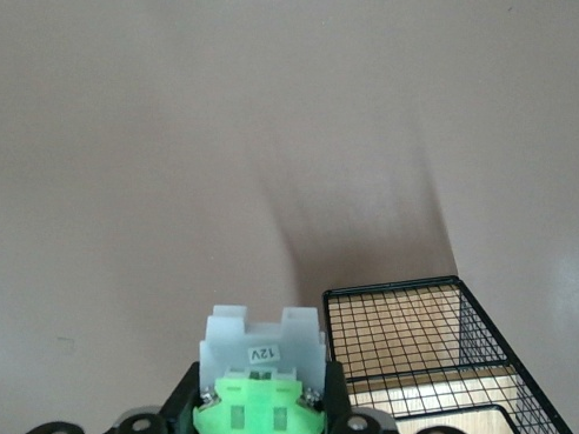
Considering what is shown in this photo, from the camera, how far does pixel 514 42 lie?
1.437 feet

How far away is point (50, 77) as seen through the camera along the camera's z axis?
1.477 ft

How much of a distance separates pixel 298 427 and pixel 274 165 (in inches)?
14.66

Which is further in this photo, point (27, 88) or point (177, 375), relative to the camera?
point (177, 375)

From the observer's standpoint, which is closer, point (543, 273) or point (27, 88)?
point (27, 88)

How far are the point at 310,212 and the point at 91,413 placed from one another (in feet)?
1.313

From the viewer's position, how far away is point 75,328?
1.800 feet

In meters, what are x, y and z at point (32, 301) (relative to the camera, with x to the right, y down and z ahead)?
(-0.305, 0.101, 0.536)

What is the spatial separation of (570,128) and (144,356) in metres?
0.547

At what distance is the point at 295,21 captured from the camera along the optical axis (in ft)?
1.418

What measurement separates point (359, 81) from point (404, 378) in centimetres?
28.1

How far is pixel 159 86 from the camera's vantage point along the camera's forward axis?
0.453 m

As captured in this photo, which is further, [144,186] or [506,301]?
[506,301]

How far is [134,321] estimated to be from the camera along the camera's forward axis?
0.545 m

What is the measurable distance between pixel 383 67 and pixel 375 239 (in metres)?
0.181

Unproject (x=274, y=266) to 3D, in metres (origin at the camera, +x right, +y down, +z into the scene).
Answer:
(-0.017, 0.057, 0.520)

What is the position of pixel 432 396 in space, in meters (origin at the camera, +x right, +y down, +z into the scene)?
(0.118, 0.148, 0.369)

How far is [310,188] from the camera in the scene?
1.601ft

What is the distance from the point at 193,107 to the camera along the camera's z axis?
0.460m

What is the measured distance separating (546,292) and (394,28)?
0.348 m

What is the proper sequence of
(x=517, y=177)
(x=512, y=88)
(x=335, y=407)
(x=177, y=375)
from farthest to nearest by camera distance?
(x=177, y=375) > (x=517, y=177) > (x=512, y=88) > (x=335, y=407)

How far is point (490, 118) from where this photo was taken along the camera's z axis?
462 millimetres

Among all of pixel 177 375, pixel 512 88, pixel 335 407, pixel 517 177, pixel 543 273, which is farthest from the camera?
pixel 177 375
